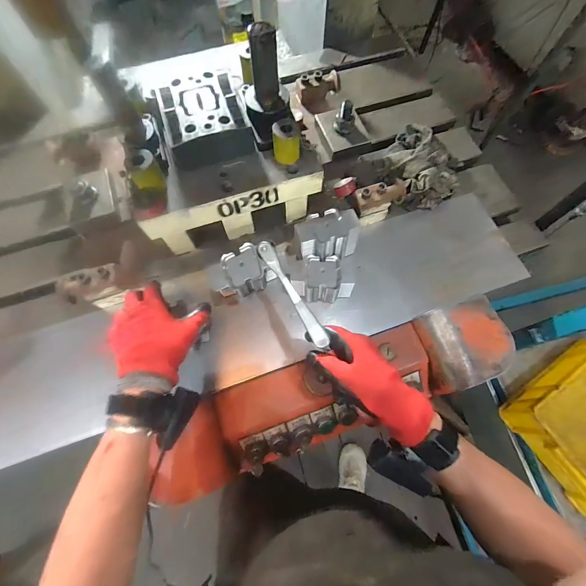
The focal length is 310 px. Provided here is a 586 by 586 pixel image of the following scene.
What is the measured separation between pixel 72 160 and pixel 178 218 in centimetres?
33.6

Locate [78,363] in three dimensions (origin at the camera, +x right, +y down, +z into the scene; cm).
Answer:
(-38.1, 12.5, 54.6)

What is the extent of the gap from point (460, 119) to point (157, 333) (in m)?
2.388

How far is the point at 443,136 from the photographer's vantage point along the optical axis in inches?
27.16

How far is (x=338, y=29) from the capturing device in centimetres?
74.5

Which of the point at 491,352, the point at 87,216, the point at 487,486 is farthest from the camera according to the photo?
the point at 87,216

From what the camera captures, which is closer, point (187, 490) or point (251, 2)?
point (187, 490)

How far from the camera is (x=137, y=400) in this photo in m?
0.332

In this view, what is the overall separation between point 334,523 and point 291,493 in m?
0.225

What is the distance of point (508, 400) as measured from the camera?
0.726 metres

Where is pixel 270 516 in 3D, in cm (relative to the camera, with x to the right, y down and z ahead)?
(-3.7, 36.8, 50.7)

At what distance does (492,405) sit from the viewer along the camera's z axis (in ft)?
2.423

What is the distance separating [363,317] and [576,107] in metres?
2.168

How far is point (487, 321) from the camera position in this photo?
0.496 meters

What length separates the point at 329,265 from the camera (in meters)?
0.505

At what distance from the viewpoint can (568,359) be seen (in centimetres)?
66.9

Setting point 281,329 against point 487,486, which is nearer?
point 487,486

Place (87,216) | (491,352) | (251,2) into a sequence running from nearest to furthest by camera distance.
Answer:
(491,352) → (87,216) → (251,2)

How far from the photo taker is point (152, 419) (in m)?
0.342

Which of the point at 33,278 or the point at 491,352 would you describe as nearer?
the point at 491,352

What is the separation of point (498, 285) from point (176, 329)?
1.858 ft

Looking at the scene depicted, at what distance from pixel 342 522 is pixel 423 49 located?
2.378m

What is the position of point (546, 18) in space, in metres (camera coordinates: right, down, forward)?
(0.881, -0.954, 1.072)
